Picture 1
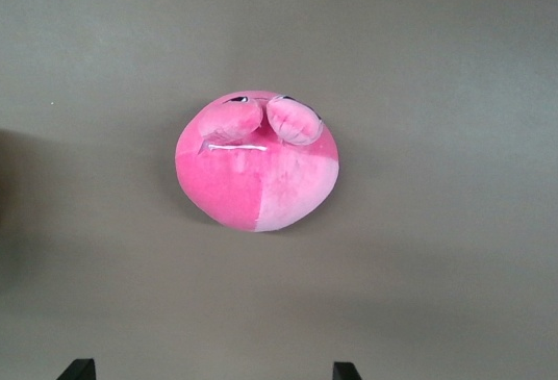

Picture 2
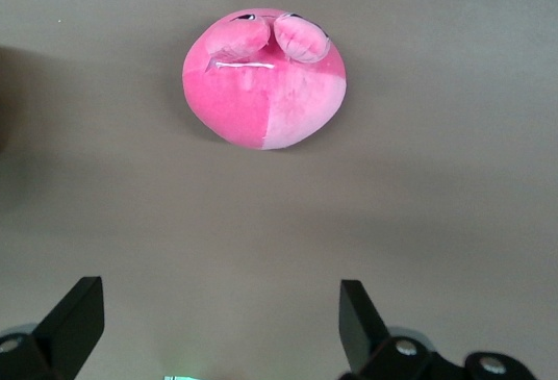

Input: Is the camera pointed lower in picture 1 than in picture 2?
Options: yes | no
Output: no
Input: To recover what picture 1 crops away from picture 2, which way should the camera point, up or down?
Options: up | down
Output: down
